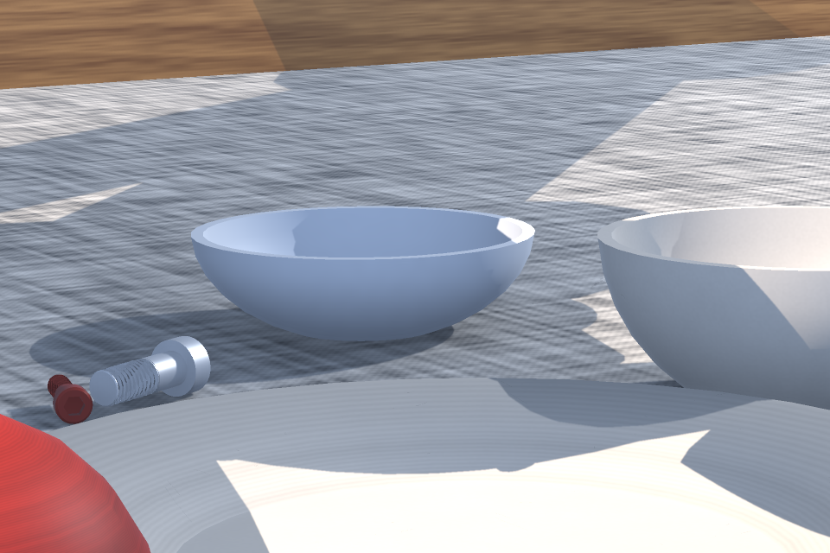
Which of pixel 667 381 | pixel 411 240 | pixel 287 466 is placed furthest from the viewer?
pixel 411 240

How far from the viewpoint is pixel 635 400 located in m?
0.466

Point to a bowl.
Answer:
[363, 282]

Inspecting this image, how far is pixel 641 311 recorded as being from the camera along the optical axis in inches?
19.79

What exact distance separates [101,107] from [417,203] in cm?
33.7

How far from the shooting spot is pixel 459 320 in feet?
1.947

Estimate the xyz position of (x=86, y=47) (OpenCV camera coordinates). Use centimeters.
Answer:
(-16.2, -11.3, 122.3)

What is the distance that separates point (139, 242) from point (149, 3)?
1.697 feet

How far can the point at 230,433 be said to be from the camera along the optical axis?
450mm

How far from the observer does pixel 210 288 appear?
0.663 metres

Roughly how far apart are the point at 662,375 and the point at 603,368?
15 millimetres

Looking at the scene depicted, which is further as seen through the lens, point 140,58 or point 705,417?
point 140,58

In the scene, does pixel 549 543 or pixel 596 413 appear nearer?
pixel 549 543

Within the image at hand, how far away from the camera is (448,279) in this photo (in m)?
0.572

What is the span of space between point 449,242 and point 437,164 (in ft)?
0.913

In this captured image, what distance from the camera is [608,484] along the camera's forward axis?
1.446 feet

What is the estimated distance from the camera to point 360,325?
57.8 cm

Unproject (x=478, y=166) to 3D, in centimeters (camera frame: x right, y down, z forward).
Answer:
(2.3, -4.0, 90.6)
